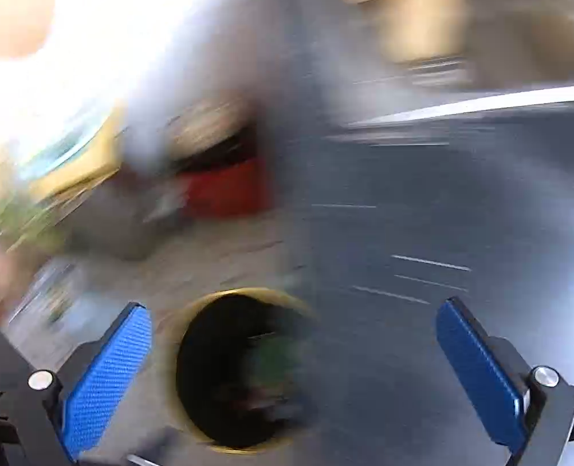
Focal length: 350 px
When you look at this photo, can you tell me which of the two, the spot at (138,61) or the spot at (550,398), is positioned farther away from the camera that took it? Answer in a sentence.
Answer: Comparing the spot at (550,398) and the spot at (138,61), the more distant object is the spot at (138,61).
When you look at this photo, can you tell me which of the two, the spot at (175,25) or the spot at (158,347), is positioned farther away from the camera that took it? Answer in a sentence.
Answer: Comparing the spot at (158,347) and the spot at (175,25), the more distant object is the spot at (158,347).
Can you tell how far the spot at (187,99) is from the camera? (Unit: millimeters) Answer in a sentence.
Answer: The spot at (187,99) is at a depth of 1093 millimetres.
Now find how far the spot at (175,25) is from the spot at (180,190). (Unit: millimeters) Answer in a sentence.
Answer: The distance from the spot at (180,190) to the spot at (175,25) is 538 millimetres.
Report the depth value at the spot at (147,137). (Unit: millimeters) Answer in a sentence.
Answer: The camera sees the spot at (147,137) at a depth of 1184 millimetres.
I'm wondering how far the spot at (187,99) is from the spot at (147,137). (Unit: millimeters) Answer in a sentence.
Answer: The distance separating the spot at (147,137) and the spot at (187,99) is roughly 220 millimetres.
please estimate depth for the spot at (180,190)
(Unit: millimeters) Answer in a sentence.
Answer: The depth of the spot at (180,190) is 1145 millimetres.
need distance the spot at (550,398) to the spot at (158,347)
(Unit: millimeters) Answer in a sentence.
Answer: Going straight from the spot at (550,398) to the spot at (158,347) covers 1174 millimetres.
